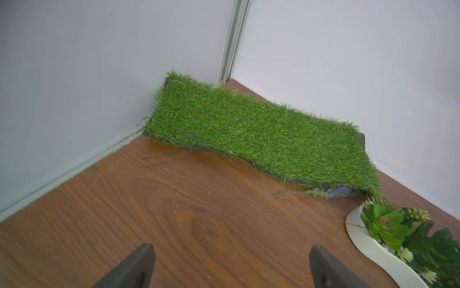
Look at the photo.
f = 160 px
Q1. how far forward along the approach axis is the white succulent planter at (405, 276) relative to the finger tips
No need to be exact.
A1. About 7 centimeters.

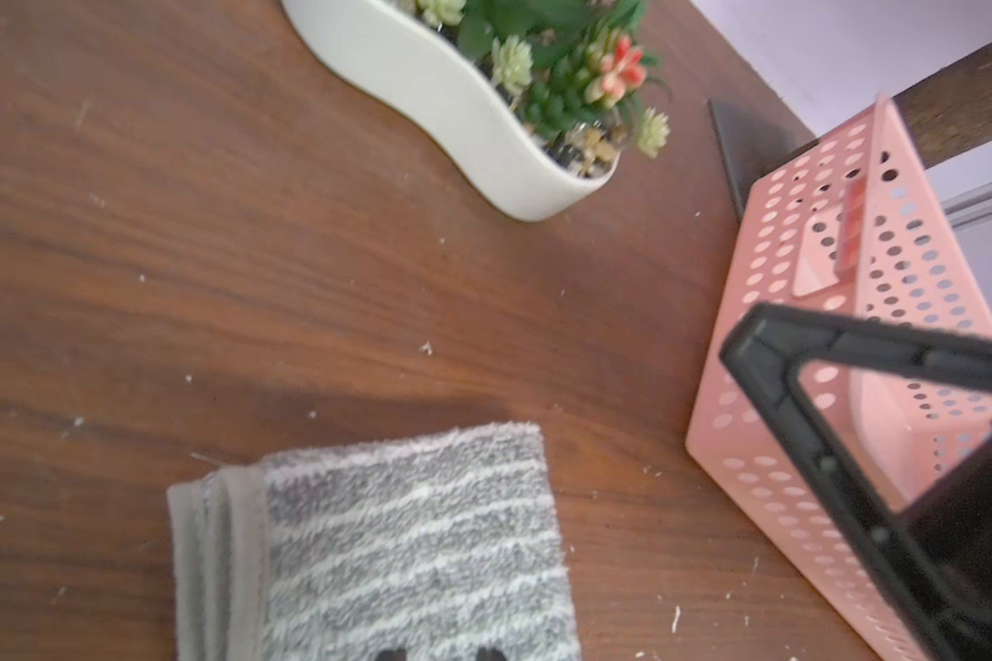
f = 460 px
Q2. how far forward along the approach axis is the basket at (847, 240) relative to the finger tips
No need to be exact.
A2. About 18 centimeters.

